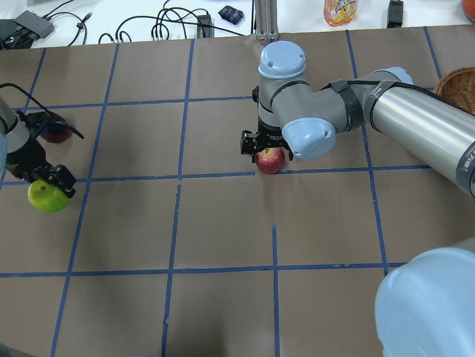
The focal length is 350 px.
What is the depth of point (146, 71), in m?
1.044
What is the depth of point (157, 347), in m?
0.734
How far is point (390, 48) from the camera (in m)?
1.035
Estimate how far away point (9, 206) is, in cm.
89.0
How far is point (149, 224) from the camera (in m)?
0.845
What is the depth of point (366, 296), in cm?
74.9
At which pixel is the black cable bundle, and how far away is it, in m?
(203, 21), 1.186 m
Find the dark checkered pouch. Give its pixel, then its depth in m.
(233, 16), 1.209 m
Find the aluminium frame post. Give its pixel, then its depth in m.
(266, 28), 1.028 m
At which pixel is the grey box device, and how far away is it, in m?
(31, 21), 1.241 m
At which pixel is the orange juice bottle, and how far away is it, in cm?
(336, 13), 115.2 cm
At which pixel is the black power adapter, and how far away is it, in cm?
(394, 19), 115.5 cm
